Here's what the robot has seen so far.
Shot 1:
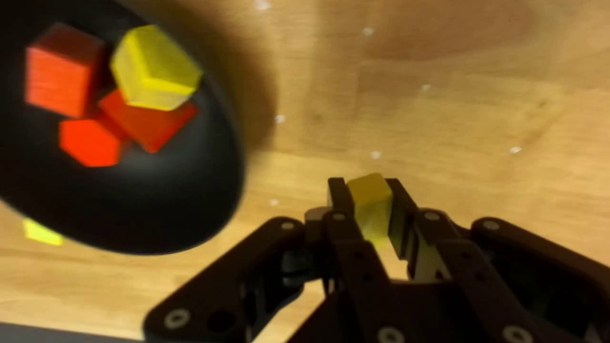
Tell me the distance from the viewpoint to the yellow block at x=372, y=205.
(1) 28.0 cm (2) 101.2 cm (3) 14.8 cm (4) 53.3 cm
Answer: (3)
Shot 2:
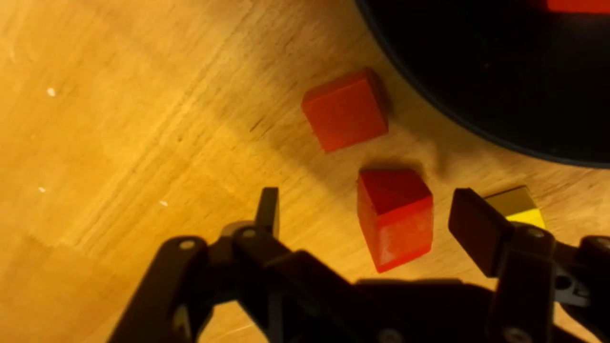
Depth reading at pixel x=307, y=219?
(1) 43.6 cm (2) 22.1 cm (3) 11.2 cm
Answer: (2)
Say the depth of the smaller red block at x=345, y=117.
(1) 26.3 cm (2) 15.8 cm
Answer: (2)
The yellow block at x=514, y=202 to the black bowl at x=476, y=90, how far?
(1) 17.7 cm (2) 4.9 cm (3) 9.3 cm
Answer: (3)
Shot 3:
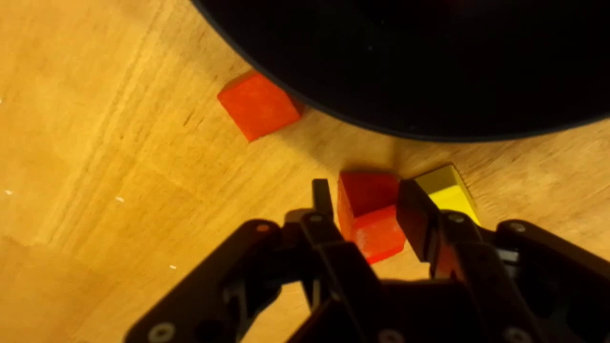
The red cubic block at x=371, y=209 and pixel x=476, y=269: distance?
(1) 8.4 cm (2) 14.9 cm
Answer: (1)
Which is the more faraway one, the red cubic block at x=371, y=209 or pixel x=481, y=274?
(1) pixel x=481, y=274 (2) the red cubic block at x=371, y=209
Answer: (2)
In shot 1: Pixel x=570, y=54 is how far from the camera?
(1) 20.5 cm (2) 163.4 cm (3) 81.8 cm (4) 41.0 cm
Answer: (1)
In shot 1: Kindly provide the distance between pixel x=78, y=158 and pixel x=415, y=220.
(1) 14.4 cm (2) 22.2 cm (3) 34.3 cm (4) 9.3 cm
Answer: (2)
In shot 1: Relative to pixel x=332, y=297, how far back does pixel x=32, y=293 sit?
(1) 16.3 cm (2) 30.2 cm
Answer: (2)
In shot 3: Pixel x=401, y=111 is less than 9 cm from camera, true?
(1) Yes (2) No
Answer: (2)
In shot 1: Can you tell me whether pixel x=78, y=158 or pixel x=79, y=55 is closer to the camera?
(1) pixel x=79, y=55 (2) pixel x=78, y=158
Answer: (1)
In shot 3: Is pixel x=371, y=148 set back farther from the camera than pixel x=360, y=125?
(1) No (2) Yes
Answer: (2)
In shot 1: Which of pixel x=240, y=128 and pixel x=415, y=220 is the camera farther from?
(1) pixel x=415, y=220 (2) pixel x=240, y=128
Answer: (2)
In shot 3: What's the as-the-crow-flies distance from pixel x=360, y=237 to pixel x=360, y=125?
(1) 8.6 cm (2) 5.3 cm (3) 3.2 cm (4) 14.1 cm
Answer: (1)
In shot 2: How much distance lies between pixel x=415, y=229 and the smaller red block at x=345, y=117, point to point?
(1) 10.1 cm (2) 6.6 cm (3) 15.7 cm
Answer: (2)
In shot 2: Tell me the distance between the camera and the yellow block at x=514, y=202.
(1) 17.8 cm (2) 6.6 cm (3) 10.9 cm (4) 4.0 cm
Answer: (1)
